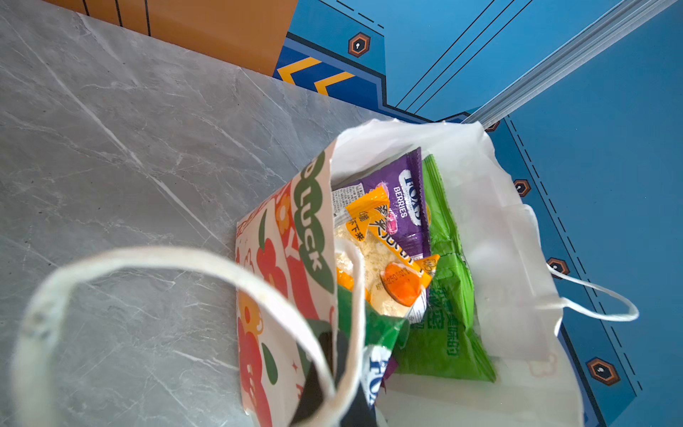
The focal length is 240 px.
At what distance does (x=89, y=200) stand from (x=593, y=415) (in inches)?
36.93

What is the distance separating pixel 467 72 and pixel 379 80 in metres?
0.216

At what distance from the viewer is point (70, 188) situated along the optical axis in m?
0.262

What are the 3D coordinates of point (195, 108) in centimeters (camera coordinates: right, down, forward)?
(-21.1, -14.6, 36.9)

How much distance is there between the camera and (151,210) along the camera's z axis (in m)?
0.292

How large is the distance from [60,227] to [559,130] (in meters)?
0.909

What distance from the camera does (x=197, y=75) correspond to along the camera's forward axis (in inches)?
15.41

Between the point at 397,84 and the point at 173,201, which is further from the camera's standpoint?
the point at 397,84

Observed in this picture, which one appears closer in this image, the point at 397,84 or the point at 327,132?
the point at 327,132

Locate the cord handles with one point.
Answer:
(154, 254)

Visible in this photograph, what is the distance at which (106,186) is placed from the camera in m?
0.279

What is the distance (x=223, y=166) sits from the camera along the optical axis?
35.7 cm

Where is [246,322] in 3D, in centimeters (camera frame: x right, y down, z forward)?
(-8.6, 10.5, 23.8)

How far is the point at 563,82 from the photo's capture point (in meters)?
0.571

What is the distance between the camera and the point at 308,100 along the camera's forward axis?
0.499 m

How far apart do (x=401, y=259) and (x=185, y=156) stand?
32.6 centimetres

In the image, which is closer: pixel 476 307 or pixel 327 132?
pixel 476 307

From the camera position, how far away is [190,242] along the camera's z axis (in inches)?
11.81
